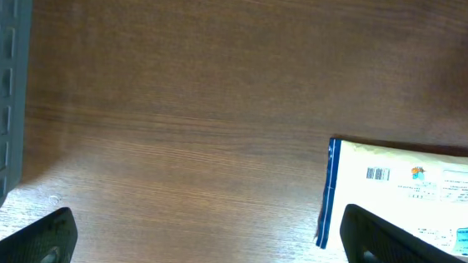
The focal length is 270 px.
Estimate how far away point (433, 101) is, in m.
0.320
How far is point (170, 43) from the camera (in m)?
0.302
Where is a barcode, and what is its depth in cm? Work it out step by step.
Location: (377, 173)
Edge pixels: (366, 173), (389, 173)
Span in the image = 389 - 366 = 23 px
Real span ≈ 2.8 cm
Depth = focal length * real span / span in the image = 270 * 2.8 / 23 = 32.9 cm
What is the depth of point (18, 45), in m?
0.264
